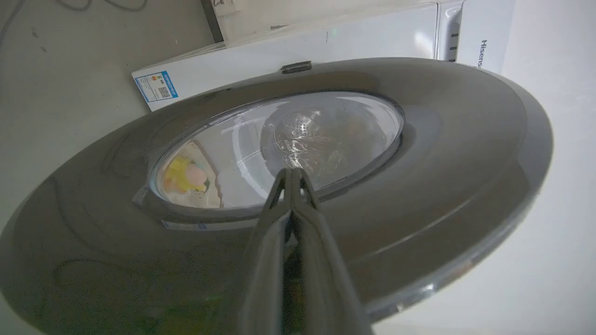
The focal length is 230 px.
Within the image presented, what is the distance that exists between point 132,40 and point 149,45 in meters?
0.051

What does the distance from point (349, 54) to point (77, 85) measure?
582mm

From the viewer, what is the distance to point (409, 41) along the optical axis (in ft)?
1.367

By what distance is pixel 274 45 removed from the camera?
48.1 cm

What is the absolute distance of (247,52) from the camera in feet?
1.650

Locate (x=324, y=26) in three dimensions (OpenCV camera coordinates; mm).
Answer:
(56, -268, 447)

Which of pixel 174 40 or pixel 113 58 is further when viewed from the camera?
pixel 174 40

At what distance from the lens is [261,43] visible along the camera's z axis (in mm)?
487

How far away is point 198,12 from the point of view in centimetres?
82.1

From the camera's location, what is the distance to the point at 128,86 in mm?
581

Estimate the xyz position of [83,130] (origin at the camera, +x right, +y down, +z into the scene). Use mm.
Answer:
(-470, -68, 485)

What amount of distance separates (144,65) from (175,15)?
23.4 cm

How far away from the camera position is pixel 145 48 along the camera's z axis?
24.63 inches

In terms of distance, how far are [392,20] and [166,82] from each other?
55.5 cm

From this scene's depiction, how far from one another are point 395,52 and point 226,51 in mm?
360

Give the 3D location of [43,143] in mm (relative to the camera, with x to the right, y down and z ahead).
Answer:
(-491, -36, 416)

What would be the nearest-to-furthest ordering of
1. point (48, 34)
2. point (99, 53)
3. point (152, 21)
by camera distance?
1. point (48, 34)
2. point (99, 53)
3. point (152, 21)

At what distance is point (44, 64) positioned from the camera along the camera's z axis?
0.415 m

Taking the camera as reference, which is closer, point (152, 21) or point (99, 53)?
point (99, 53)

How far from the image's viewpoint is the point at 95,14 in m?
0.499

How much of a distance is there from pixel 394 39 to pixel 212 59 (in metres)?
0.399

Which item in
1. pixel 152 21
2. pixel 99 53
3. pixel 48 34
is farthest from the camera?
pixel 152 21

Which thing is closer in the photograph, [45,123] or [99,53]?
[45,123]
